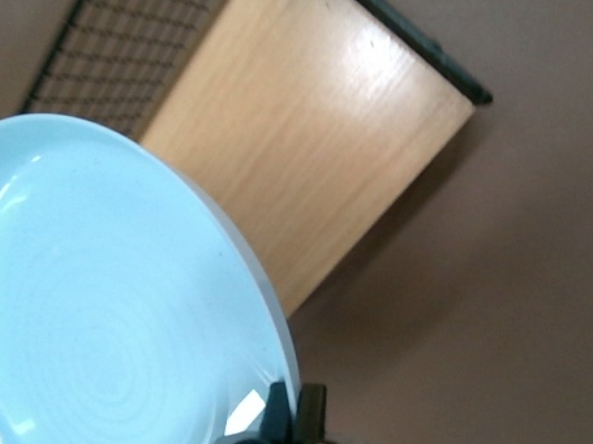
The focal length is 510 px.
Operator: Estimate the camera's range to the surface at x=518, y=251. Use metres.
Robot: Roughly 0.428 metres.
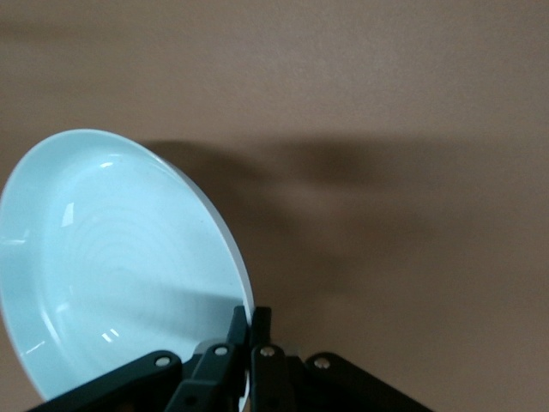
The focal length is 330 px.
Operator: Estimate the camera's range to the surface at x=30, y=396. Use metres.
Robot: Roughly 0.325 metres.
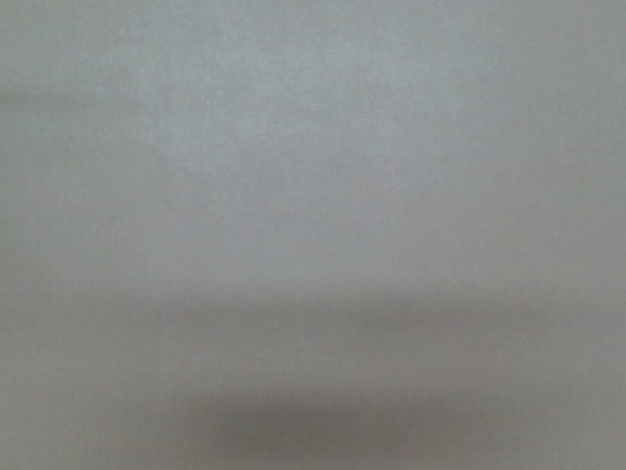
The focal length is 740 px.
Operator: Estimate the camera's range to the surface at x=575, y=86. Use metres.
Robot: Roughly 0.526 metres.
